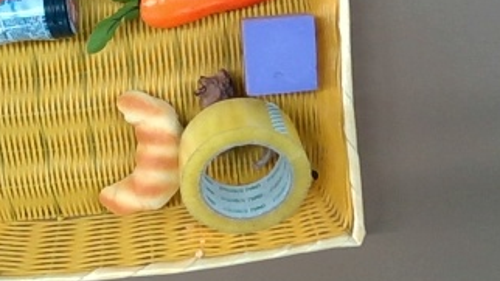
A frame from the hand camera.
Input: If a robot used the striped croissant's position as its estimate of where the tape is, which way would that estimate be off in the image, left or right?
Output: left
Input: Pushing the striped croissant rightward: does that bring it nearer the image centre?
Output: yes
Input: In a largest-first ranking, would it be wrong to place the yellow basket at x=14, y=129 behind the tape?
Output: yes
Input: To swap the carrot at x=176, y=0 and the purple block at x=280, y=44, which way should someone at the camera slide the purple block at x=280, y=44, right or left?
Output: left
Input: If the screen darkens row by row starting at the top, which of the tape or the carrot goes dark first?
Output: the carrot
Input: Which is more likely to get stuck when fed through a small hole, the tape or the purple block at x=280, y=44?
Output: the tape
